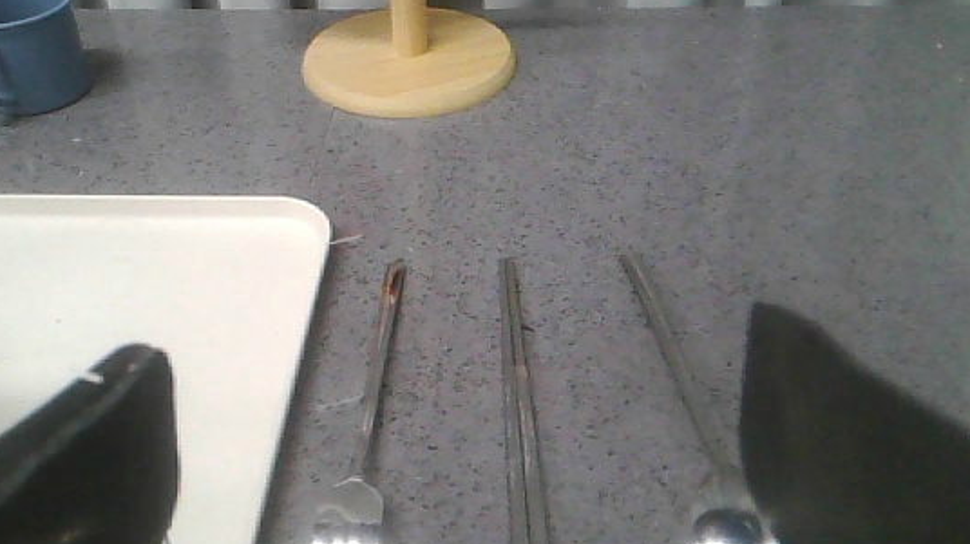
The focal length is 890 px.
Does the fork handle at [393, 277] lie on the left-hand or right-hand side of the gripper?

left

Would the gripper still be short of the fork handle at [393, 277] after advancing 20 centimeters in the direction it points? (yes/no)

yes

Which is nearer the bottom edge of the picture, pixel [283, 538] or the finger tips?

pixel [283, 538]

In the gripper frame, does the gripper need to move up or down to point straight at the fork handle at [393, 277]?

down

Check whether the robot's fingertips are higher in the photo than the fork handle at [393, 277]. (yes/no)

no

